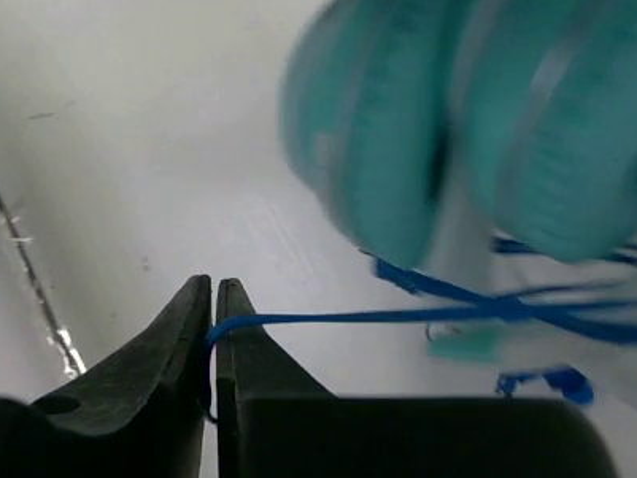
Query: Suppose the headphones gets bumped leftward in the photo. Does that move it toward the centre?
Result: yes
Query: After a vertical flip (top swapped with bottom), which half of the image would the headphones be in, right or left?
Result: right
